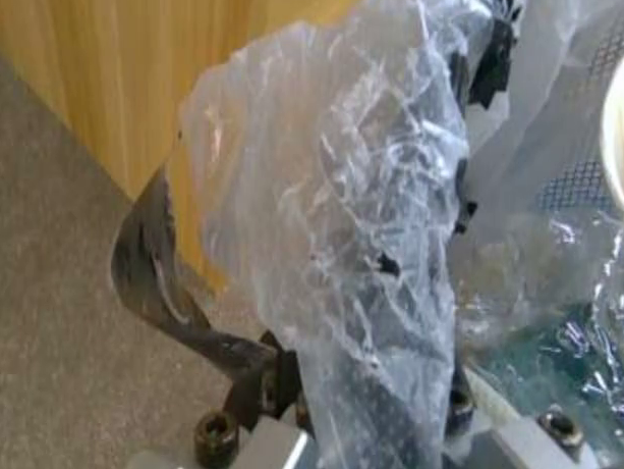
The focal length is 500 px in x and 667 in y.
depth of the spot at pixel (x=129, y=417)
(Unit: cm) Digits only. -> 41.3
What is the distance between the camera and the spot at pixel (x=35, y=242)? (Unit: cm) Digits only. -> 46.0
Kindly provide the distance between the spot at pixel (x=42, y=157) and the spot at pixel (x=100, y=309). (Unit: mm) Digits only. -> 145
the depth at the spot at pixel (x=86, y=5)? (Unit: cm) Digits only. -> 40.3
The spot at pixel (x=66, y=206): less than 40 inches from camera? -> Yep
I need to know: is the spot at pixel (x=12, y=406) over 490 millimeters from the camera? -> Nope
